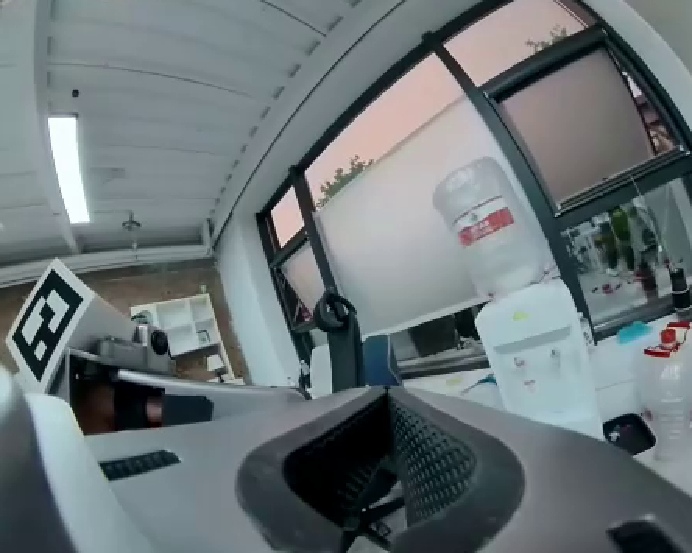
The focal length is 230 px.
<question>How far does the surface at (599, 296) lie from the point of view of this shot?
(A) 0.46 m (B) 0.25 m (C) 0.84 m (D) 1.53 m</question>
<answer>C</answer>
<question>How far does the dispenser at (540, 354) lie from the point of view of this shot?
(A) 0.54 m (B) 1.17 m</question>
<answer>A</answer>
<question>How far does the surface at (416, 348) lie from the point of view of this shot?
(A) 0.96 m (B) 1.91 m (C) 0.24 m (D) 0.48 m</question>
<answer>B</answer>
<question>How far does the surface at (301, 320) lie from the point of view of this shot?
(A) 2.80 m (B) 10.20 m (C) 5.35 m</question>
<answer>A</answer>
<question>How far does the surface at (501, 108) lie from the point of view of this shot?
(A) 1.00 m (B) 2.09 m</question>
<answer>A</answer>
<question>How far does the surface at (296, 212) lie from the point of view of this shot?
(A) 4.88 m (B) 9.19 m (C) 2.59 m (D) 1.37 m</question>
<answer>C</answer>
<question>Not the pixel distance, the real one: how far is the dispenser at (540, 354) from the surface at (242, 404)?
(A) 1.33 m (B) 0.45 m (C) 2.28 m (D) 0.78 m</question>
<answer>D</answer>
